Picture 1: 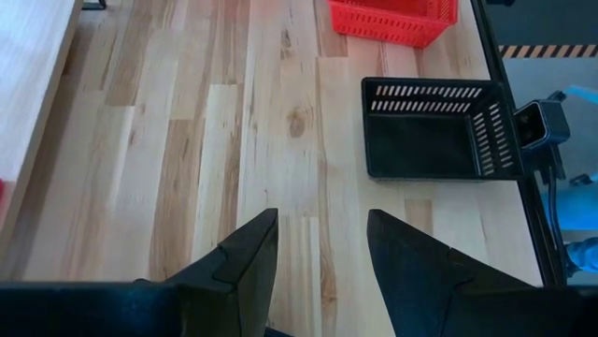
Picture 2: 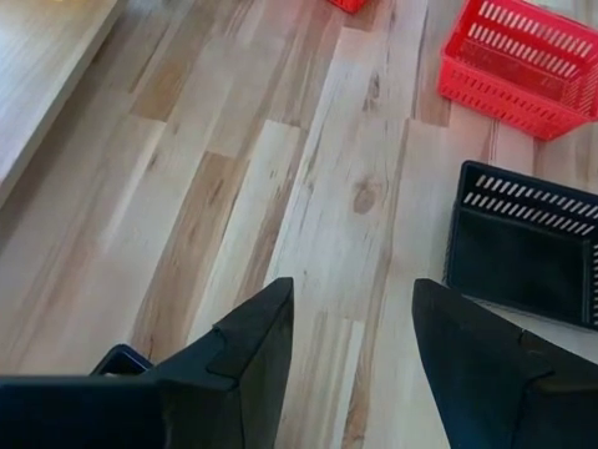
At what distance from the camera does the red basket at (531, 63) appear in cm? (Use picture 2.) 42.8
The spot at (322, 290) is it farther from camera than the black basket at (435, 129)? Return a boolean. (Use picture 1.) false
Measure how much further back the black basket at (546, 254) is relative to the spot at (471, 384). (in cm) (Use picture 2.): 28.0
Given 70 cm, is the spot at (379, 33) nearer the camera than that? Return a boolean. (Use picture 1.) true
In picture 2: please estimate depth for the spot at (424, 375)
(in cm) 31.1
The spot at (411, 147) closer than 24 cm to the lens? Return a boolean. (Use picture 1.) false
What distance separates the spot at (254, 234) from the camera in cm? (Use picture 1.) 8.2
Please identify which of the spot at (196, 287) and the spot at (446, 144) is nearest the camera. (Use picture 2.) spot at (196, 287)
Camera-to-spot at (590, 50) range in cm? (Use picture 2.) 39.3
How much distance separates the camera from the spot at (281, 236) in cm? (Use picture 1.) 32.1
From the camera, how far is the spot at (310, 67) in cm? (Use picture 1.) 39.2
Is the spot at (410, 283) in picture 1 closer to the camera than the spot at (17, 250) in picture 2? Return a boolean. true
